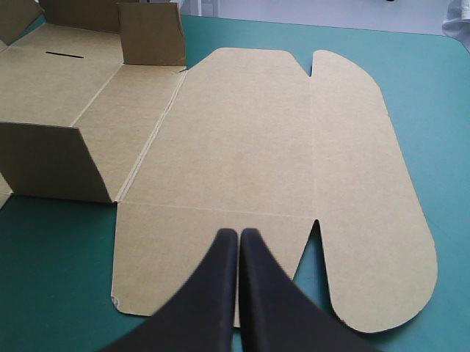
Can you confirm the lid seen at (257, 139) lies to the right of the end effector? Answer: Yes.
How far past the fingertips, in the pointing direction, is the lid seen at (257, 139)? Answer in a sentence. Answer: Projected onto the approach axis, the distance from the fingertips to the lid seen at (257, 139) comes to 29.8 centimetres.
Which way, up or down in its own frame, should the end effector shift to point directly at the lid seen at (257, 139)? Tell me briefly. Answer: The gripper should go down.
